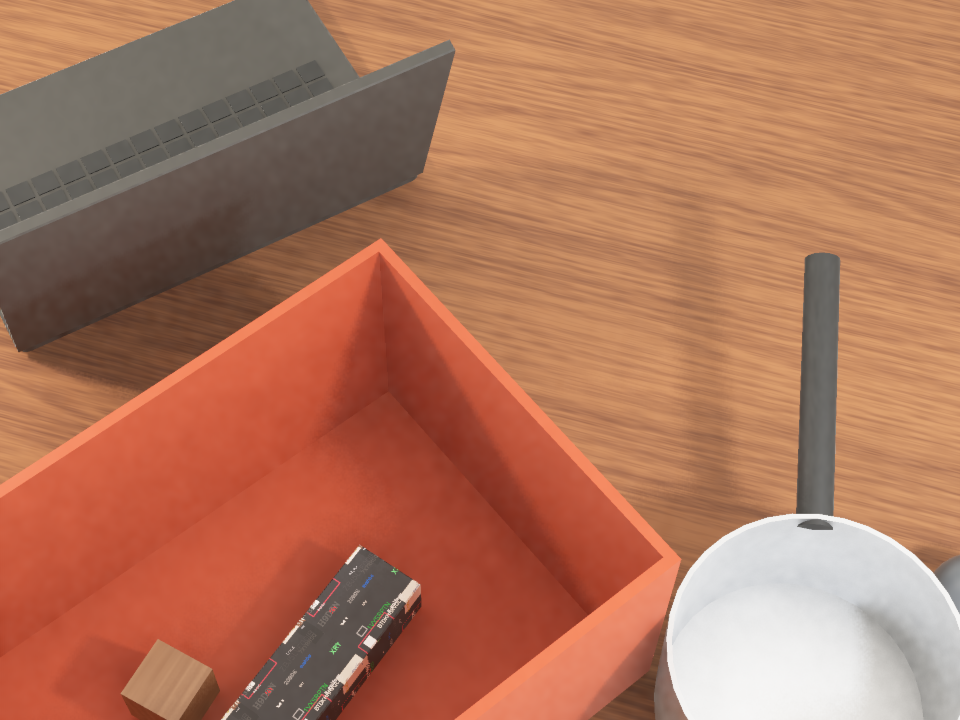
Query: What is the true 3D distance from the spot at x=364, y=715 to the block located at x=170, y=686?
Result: ~11.8 cm
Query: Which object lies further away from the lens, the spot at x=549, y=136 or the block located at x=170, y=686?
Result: The spot at x=549, y=136
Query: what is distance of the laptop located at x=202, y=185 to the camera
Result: ~103.4 cm
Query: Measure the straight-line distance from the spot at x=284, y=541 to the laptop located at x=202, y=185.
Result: ~23.0 cm
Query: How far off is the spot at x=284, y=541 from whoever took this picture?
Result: ~107.8 cm
